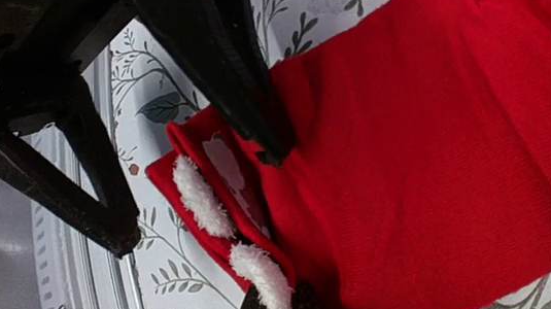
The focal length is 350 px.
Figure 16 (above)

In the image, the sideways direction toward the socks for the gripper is right.
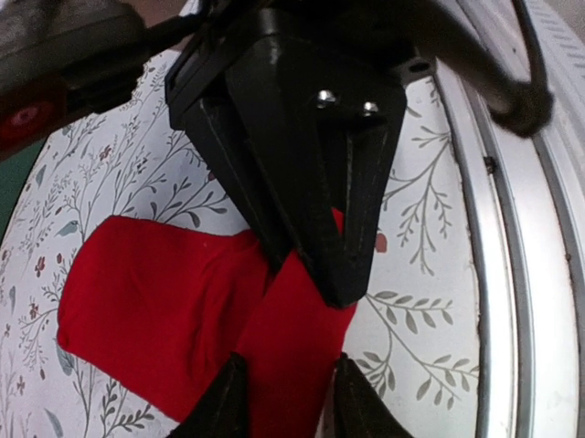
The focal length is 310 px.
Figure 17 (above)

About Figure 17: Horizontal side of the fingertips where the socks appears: left
